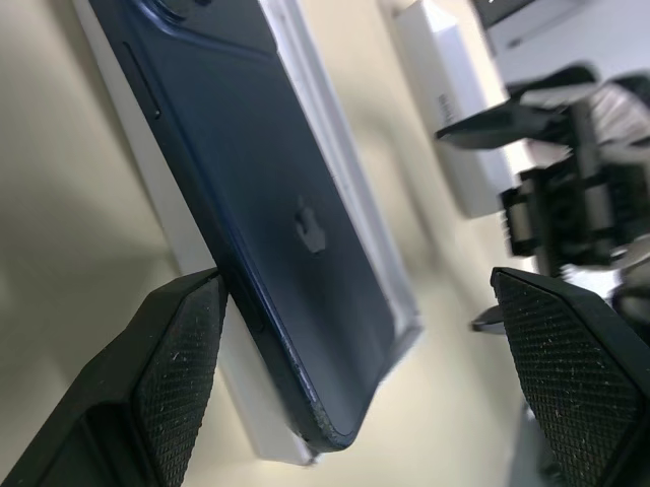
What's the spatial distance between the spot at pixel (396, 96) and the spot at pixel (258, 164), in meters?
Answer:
0.207 m
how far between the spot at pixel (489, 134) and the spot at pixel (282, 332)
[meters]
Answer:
0.150 m
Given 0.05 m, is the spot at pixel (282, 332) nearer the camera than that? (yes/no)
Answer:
No
